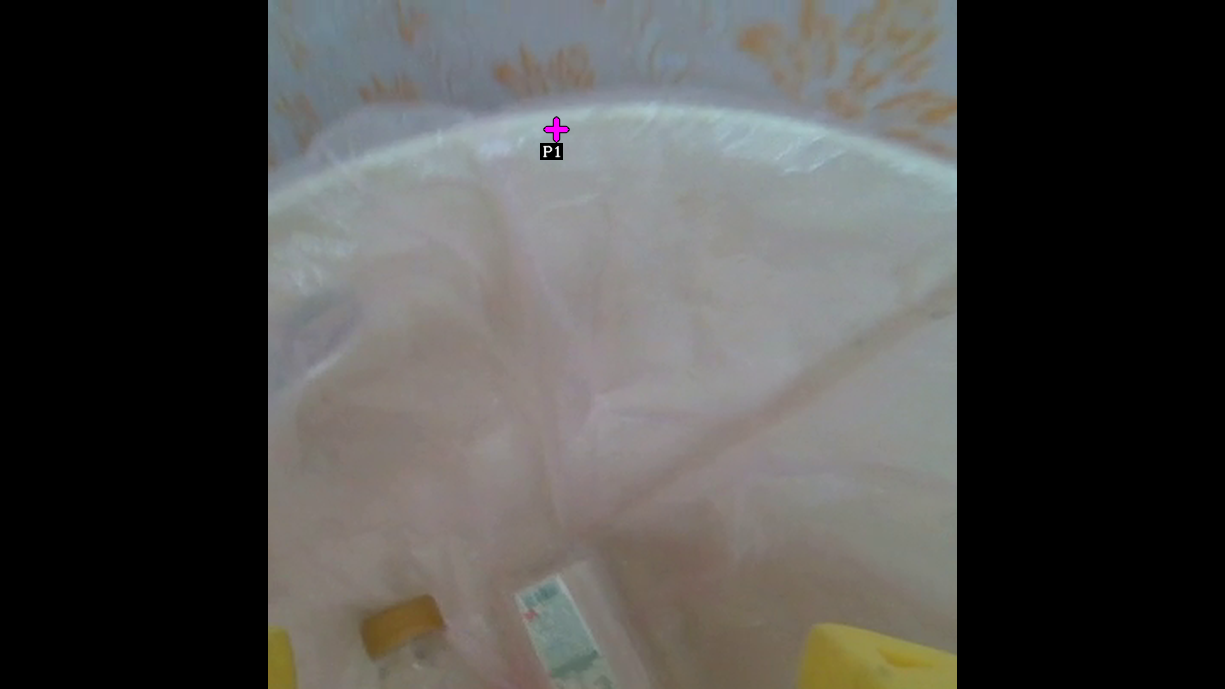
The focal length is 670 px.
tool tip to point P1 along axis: 0.06 m
